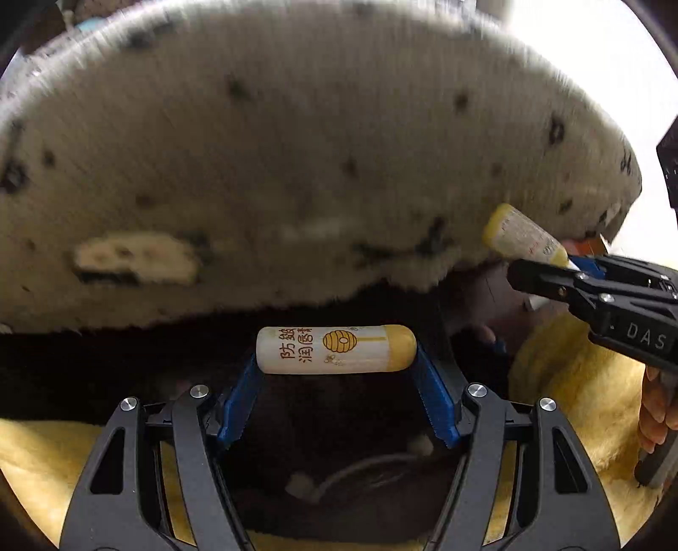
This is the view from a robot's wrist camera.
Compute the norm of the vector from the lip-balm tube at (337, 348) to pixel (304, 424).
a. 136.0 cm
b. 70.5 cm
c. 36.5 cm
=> c
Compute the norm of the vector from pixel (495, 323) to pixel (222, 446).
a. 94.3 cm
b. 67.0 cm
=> b
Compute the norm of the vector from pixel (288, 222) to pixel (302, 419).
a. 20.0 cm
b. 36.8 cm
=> b
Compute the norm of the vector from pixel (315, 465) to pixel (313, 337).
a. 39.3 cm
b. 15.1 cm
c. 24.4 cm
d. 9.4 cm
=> a
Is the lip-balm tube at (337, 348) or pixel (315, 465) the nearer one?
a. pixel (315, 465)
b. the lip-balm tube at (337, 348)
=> b
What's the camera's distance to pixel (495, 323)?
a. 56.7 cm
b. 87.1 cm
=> a
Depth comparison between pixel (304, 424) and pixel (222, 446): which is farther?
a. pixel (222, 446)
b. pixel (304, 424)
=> b
